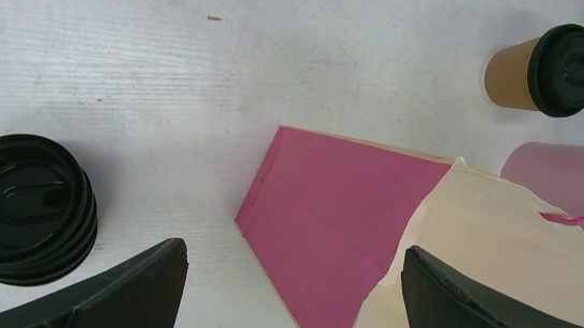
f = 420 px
Operator: If the gripper were moved 20 cm forward, would its fingertips pass beyond the lid at (569, 71)? True or false?
Robot: False.
Operator: If the gripper picked up the paper bag at (334, 212), would it bring it closer to the camera or farther from the camera to place it at the lid at (569, 71)?
Robot: Farther.
Operator: Answer right or left: where is the paper bag at (334, 212) relative to the lid at (569, 71) in the photo?
Robot: Left.
Operator: The lid at (569, 71) is the goal: which vertical direction on screen gets the paper bag at (334, 212) there?
Robot: Up.
